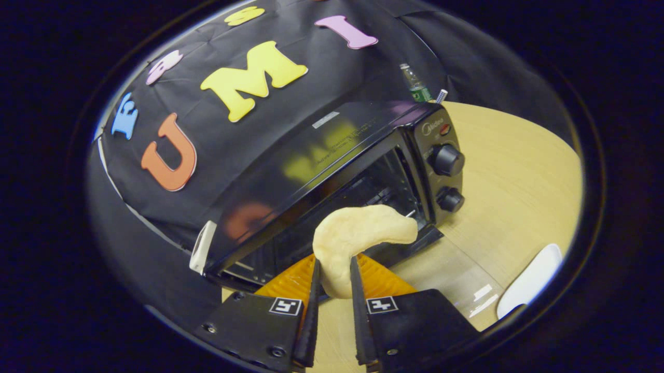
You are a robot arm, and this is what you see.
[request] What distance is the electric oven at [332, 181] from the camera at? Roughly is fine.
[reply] 12 centimetres
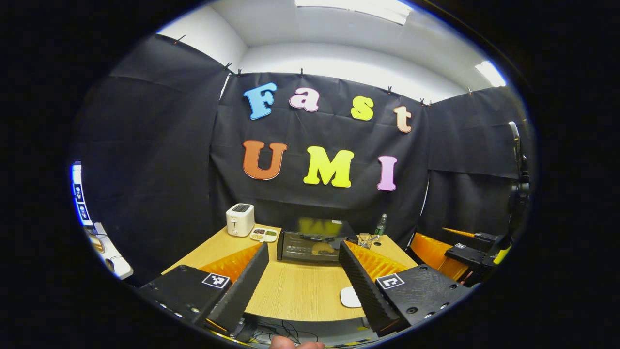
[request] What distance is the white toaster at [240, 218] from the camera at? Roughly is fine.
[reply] 72 centimetres
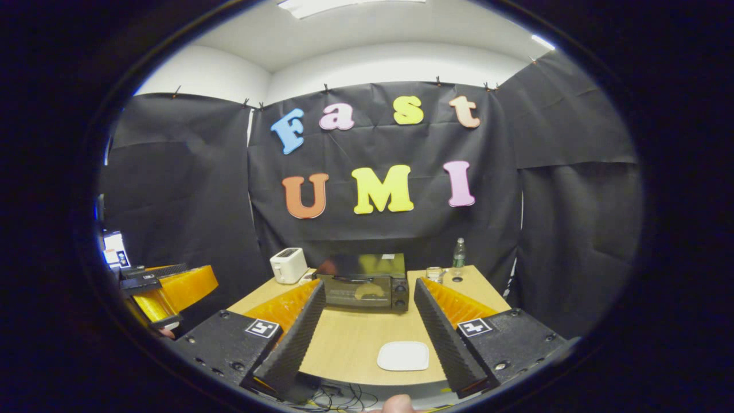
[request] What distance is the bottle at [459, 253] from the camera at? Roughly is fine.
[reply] 83 centimetres
